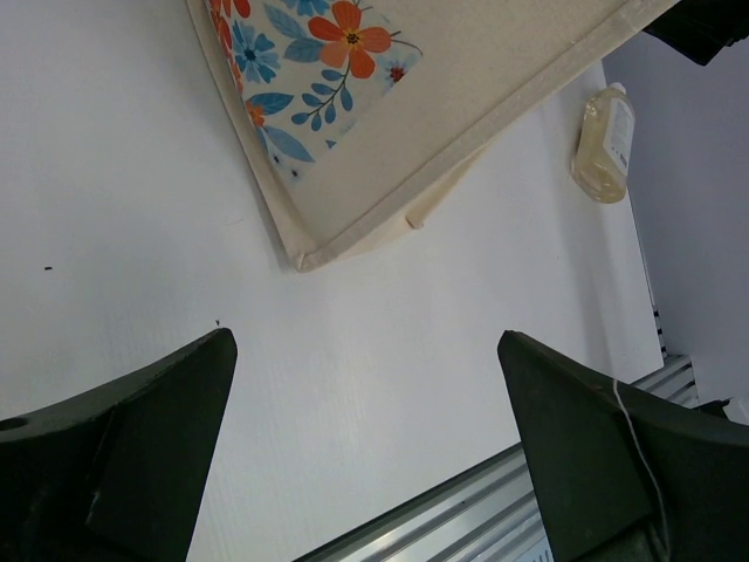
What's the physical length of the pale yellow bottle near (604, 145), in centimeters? 17.1 cm
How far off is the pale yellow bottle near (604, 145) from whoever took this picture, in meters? 0.596 m
